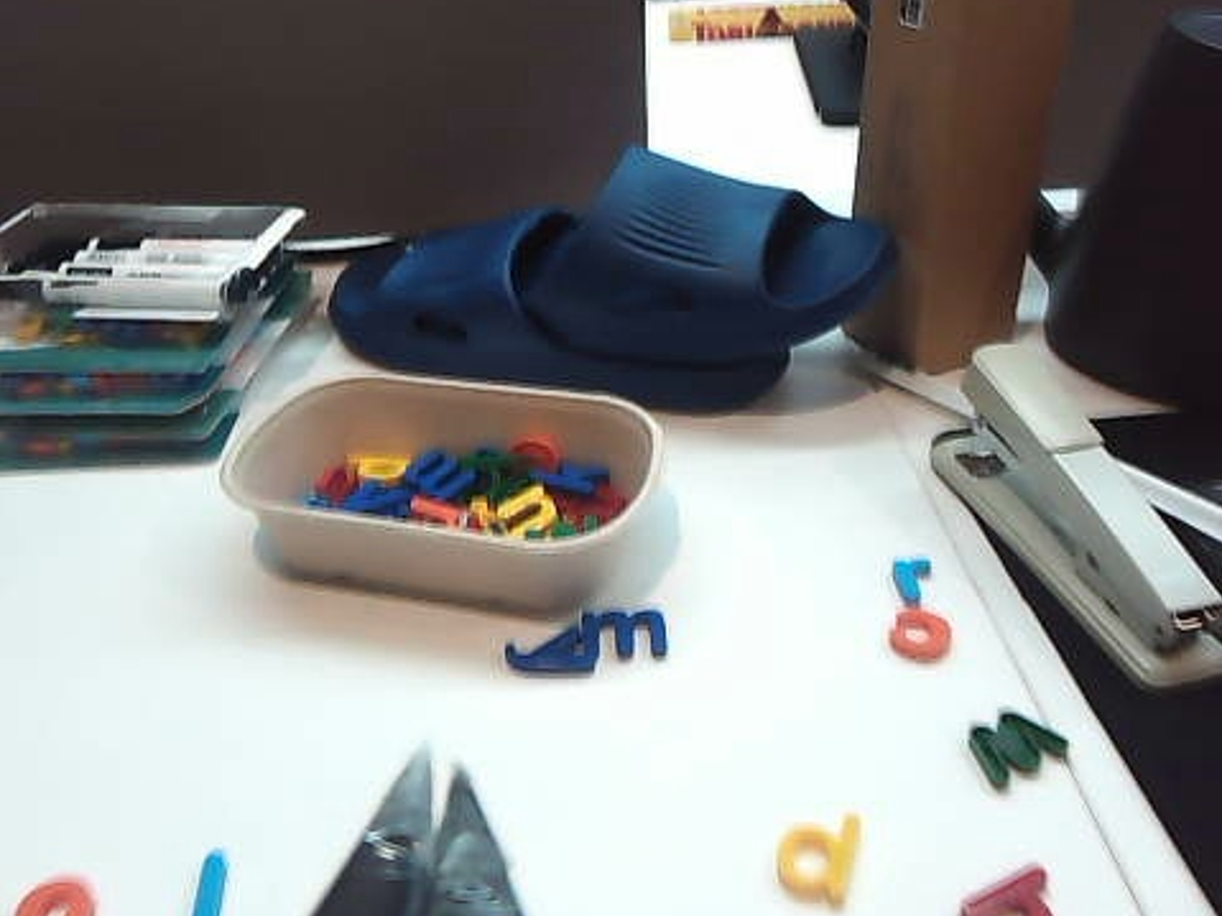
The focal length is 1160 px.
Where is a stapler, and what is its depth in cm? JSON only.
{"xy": [1034, 473], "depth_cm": 48.3}
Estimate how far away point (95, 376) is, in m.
0.608
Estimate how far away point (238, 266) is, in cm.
61.8
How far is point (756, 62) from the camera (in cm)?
116.1
